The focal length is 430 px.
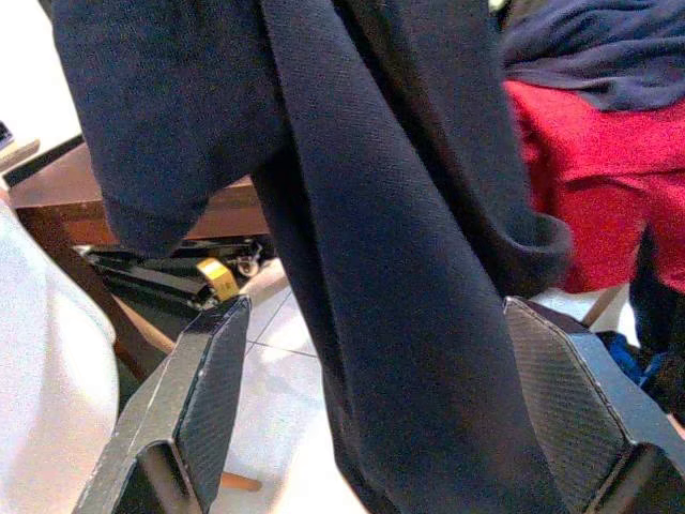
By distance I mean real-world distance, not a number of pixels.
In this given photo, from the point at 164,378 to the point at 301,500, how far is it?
0.935m

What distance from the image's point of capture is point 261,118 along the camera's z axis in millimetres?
138

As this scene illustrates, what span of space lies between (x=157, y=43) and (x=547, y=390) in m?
0.138

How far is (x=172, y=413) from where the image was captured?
7.0 centimetres

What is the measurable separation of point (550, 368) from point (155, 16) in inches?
5.56

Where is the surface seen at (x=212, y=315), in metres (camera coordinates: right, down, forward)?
(-0.030, 0.016, 0.098)

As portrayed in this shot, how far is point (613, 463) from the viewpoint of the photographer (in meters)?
0.070

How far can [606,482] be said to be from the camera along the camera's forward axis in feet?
0.235

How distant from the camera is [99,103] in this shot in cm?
12.9

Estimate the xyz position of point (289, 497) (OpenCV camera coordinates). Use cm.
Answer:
(-11.3, 52.1, 87.6)

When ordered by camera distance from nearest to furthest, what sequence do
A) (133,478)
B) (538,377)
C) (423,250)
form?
(133,478), (538,377), (423,250)

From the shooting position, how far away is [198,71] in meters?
0.131

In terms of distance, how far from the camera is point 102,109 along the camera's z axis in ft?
0.426

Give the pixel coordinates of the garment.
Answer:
(408, 300)

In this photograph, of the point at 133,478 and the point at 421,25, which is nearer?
the point at 133,478

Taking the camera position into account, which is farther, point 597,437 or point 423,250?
point 423,250

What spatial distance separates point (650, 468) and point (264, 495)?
3.231 ft

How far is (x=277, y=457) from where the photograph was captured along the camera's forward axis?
94.6cm
